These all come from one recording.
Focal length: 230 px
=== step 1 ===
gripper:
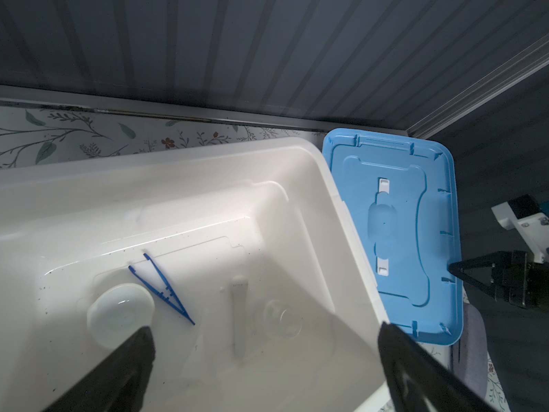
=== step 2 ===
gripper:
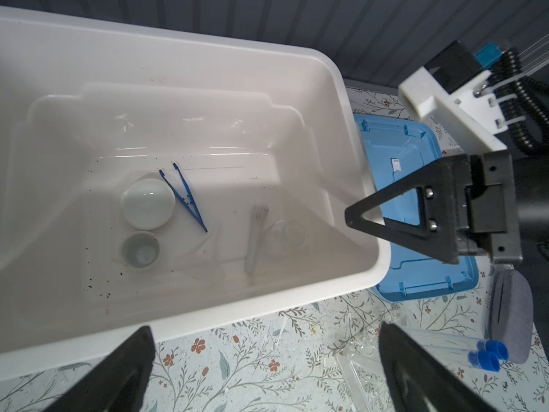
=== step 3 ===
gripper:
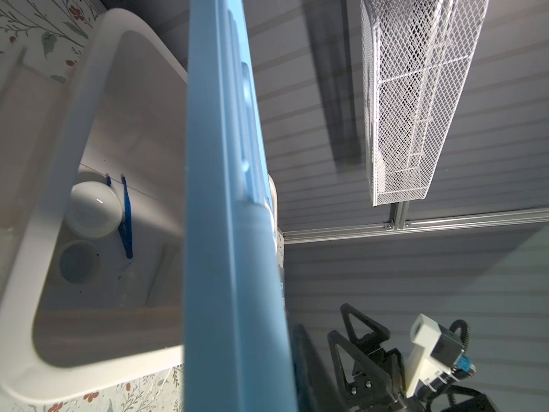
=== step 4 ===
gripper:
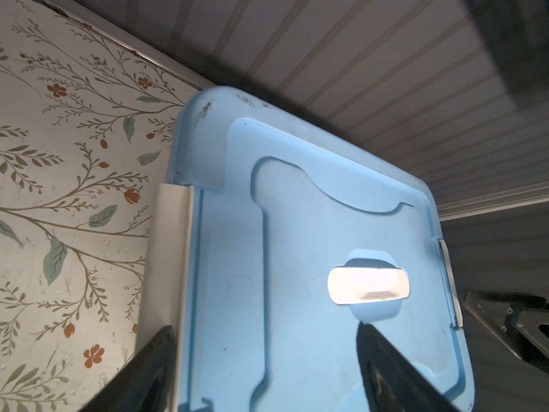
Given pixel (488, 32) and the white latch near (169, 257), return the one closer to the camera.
the white latch near (169, 257)

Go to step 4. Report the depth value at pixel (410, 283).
23.1 cm

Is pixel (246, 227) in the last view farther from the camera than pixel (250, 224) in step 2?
no

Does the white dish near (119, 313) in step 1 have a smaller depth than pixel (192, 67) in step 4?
yes

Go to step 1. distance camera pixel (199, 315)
30.5 cm

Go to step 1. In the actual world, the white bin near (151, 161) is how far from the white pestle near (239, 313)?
23.7 cm

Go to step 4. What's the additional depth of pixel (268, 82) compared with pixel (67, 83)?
14.2 cm

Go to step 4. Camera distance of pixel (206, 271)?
11.3 cm

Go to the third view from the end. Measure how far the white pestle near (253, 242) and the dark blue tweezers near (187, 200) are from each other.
11.4 cm

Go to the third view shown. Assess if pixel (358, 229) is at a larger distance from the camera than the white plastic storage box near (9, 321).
yes

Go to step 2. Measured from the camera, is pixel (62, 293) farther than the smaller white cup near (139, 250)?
no

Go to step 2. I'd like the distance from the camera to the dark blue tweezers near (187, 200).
33.5 cm

